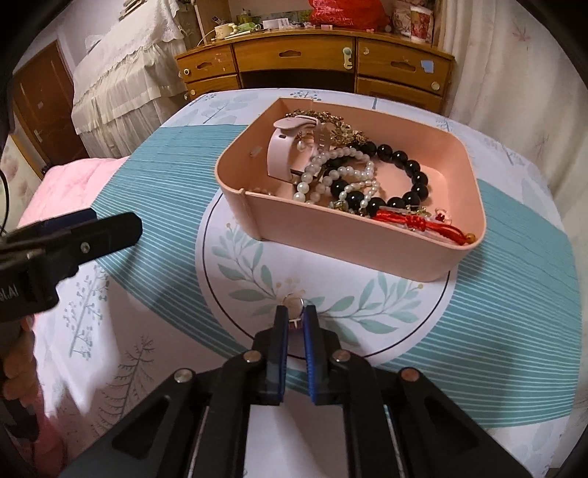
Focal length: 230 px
### Give the depth of the point at column 314, row 322 relative to the camera.
approx. 104 mm

### Between the point at column 244, row 278 and the point at column 125, row 241, which is nearer the lens?
the point at column 125, row 241

### Determine whether the point at column 176, row 155 is positioned at a distance of less than 380 mm from the camera.
yes

